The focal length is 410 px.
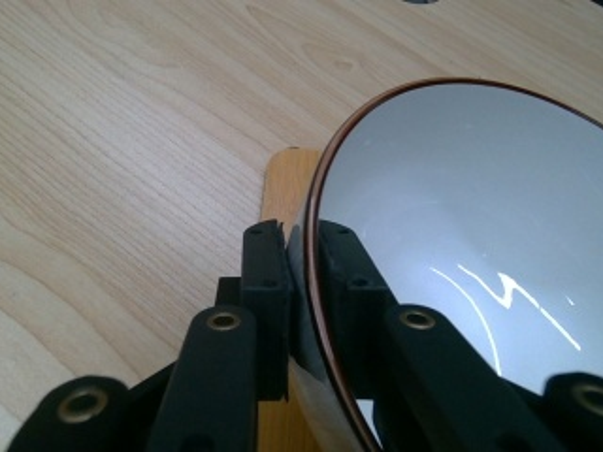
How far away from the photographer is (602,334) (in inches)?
5.38

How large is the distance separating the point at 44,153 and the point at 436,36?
212 millimetres

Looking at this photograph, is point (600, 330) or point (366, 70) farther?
point (366, 70)

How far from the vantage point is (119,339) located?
0.421 ft

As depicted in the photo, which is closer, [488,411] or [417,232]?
[488,411]

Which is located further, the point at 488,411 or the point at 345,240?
the point at 345,240

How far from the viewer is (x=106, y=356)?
0.411 ft

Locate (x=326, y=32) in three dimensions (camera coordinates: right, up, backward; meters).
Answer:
(0.013, 0.103, -0.220)

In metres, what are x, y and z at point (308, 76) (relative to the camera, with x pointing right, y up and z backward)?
(0.003, 0.074, -0.202)

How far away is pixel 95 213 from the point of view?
0.146m

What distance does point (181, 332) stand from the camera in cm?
13.4

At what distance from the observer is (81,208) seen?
146 mm

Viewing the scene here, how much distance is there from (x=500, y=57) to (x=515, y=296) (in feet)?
0.493

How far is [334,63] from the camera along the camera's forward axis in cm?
21.0

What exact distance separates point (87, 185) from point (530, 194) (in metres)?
0.160

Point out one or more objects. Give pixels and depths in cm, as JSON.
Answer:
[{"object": "small grey bowl", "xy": [487, 217], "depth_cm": 15.4}]

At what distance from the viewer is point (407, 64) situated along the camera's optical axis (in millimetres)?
222

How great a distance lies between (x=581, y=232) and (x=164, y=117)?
0.529 feet
